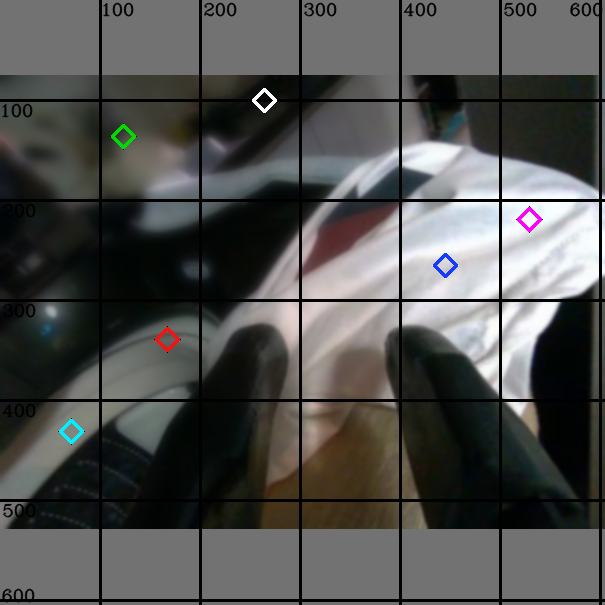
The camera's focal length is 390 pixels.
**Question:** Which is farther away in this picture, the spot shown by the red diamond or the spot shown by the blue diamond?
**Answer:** the spot shown by the red diamond

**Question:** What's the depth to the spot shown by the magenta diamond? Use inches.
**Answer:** 5.3 inches

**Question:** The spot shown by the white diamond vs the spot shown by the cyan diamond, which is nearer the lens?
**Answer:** the spot shown by the cyan diamond

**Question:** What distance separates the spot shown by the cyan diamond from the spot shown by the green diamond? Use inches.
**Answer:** 25.7 inches

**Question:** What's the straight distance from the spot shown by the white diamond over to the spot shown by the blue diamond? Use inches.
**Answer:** 34.7 inches

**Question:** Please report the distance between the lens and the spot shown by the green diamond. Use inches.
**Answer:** 32.5 inches

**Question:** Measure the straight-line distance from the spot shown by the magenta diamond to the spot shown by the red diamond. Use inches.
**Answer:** 13.5 inches

